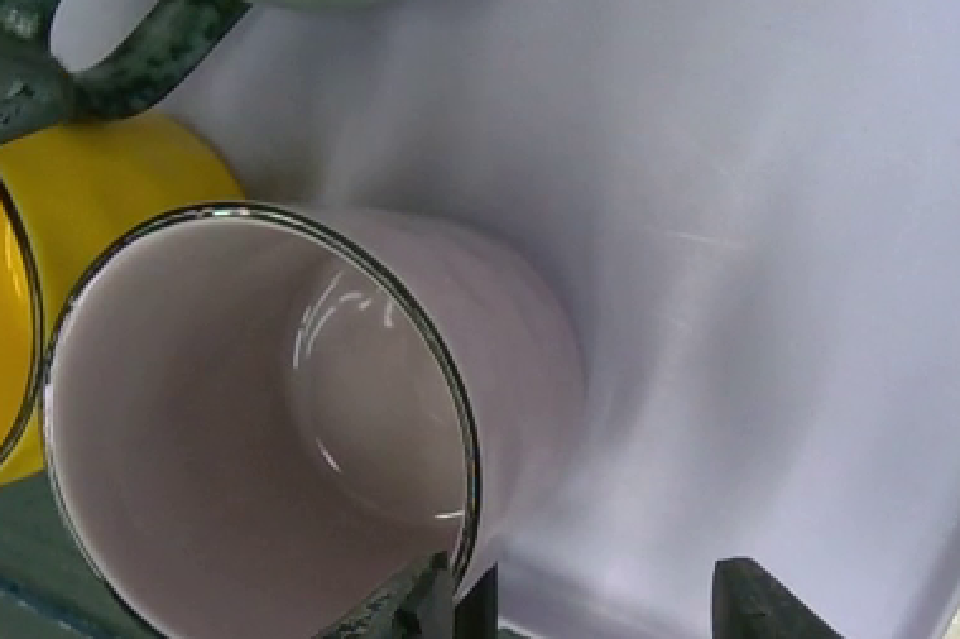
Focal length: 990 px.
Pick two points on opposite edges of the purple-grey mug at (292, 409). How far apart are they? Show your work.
Actual span ≈ 11.1 cm
Edge pixels: (55, 495), (562, 312)
Apparent span = √((562 - 55)² + (495 - 312)²) = 539 px
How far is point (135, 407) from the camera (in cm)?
20.1
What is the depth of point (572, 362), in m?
0.23
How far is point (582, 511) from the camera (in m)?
0.26
